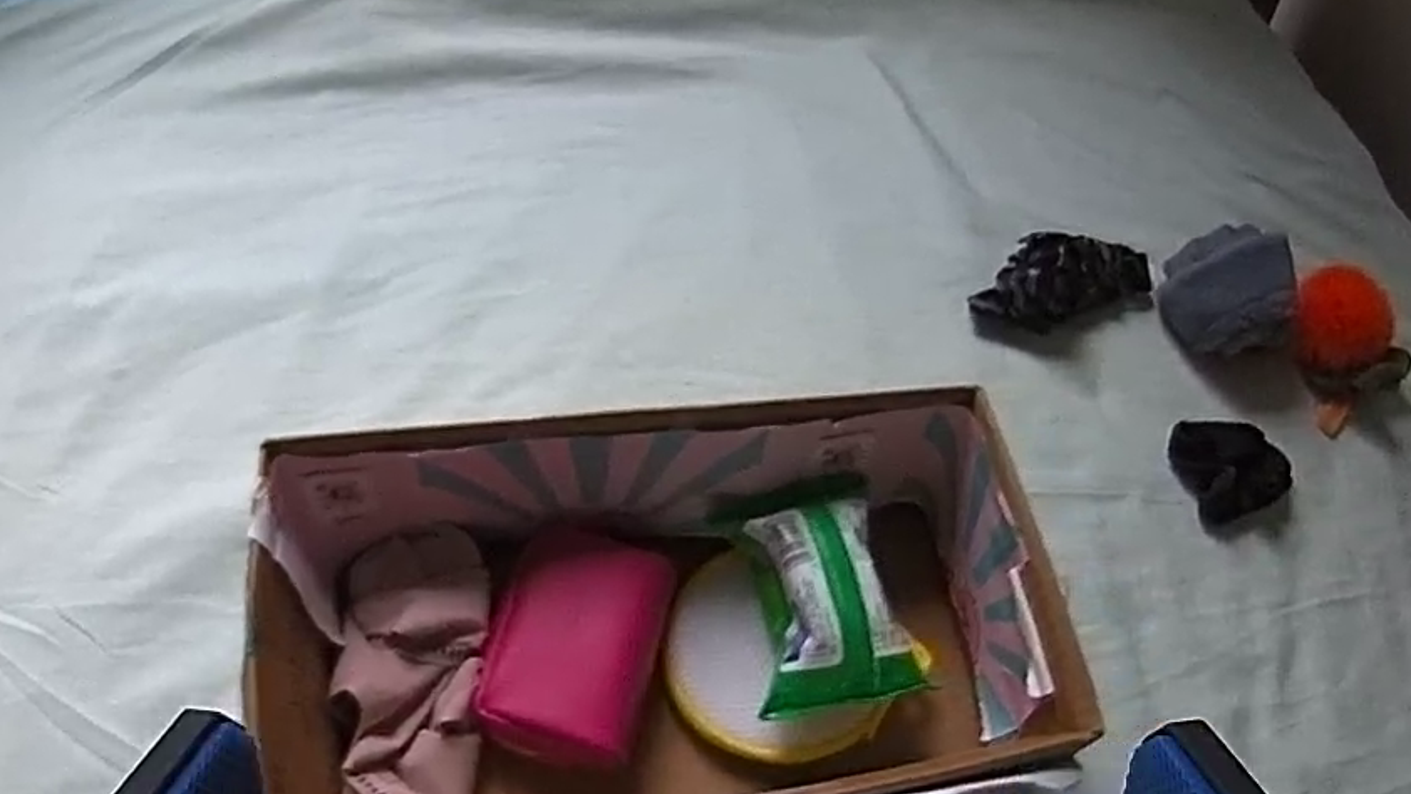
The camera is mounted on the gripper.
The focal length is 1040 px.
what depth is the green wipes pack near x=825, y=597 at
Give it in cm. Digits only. 41.4
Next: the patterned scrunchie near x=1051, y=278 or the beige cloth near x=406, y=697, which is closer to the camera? beige cloth
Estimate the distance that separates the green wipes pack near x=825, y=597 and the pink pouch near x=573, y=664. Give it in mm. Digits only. 106
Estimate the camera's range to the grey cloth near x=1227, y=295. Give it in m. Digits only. 0.531
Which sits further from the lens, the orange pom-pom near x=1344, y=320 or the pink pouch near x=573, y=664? orange pom-pom
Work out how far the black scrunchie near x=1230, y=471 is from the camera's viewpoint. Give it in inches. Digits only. 19.8
